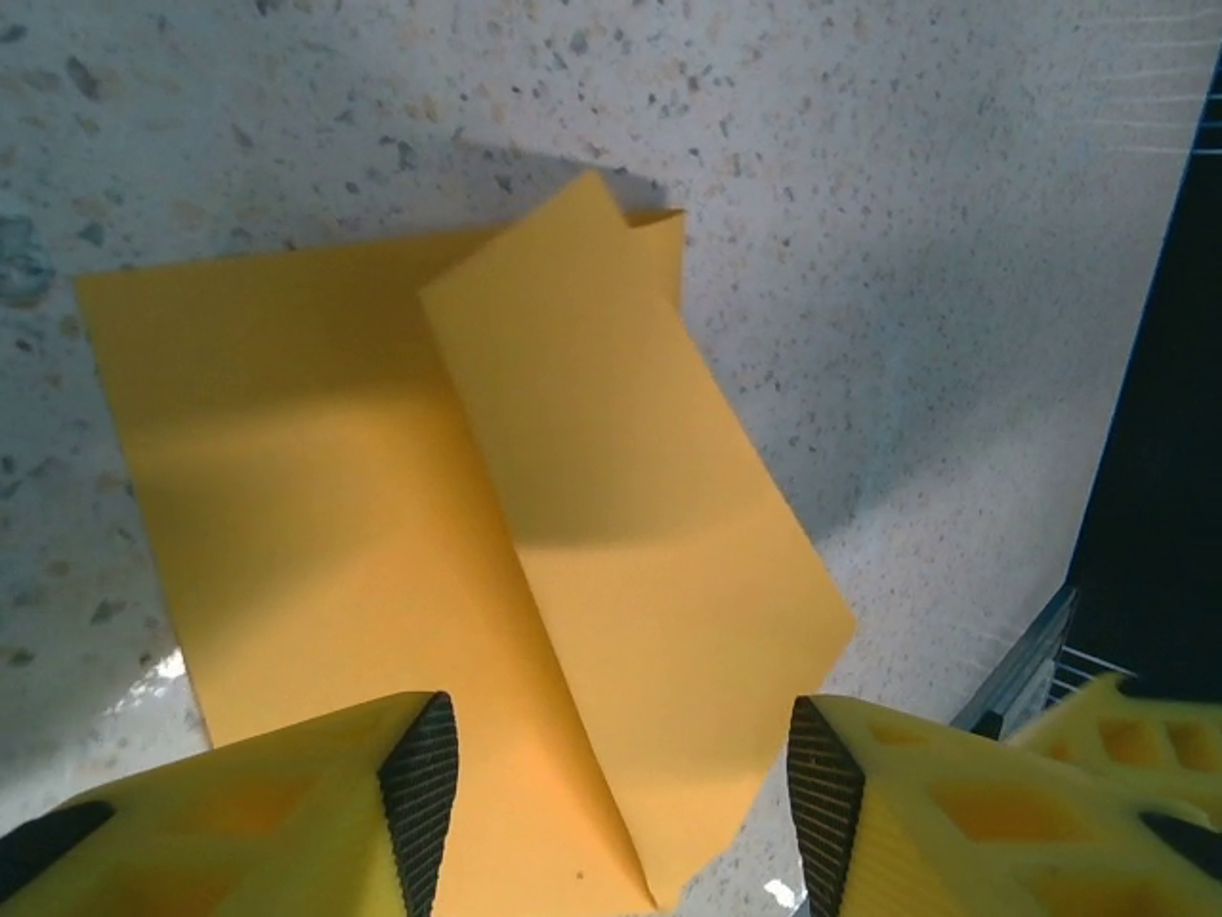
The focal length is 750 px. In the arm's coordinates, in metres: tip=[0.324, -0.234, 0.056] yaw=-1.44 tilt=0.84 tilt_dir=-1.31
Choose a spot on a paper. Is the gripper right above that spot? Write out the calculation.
Paper: at (350, 549)
Going straight down, the gripper lands at: (415, 597)
Gap right in the picture ~ -0.010 m
Gap up in the picture ~ 0.013 m
Picture right, in the arm's axes = (cos(yaw), sin(yaw)) = (cos(-1.44), sin(-1.44)) = (0.130, -0.991)
Picture up, in the arm's axes = (-sin(yaw), cos(yaw)) = (0.991, 0.130)
Move = gap right * picture right + gap up * picture up = -0.010 * (0.130, -0.991) + 0.013 * (0.991, 0.130) = (0.012, 0.012) m
Goal = tip + move = (0.324, -0.234) + (0.012, 0.012) = (0.336, -0.222) m
Distance to move = sqrt(0.012**2 + 0.012**2) = 0.017 m
Lined up (within 0.02 m)? 0.017 < 0.02, so yes
